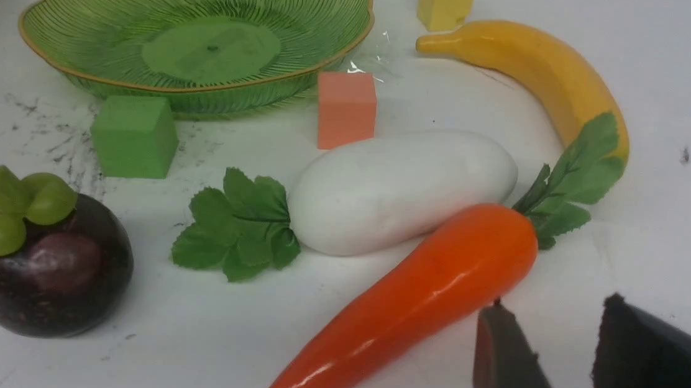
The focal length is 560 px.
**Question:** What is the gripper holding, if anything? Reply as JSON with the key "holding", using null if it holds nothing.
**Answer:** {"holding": null}

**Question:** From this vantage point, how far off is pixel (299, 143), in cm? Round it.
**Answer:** 36cm

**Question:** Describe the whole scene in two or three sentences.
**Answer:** An orange carrot and a white, radish-like vegetable, both with green leaves, lie side by side in the middle of a white surface with dark scuff marks. A dark purple fruit with a green top is on the left, a banana is at the upper right, and a green dish with a gold-coloured rim is at the top left. Green, salmon-coloured and yellow blocks are spread around, and the dark fingers of a gripper show at the bottom right.

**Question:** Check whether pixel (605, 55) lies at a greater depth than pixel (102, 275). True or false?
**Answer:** true

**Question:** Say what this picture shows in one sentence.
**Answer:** Artificial-looking fruit and vegetables, some coloured blocks and a green dish sit on a scuffed white surface, with dark gripper fingers at the bottom right.

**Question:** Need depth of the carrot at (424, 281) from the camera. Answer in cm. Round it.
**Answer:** 24cm

